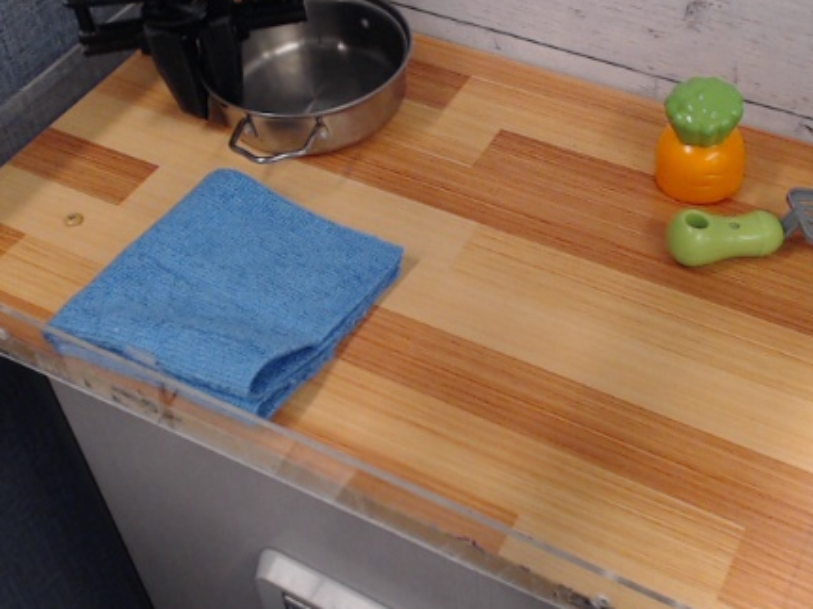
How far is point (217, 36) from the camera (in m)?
0.507
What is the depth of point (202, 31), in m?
0.508
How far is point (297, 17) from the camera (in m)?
0.518
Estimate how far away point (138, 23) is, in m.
0.510
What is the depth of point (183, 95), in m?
0.525
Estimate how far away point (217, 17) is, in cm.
50.3
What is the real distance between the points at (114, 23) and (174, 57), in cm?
3.1
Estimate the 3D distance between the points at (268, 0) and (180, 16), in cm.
4.0
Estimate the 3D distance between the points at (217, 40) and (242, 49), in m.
0.012
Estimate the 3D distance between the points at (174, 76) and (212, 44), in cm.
2.4
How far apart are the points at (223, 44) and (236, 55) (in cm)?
0.8
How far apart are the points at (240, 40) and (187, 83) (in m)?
0.033
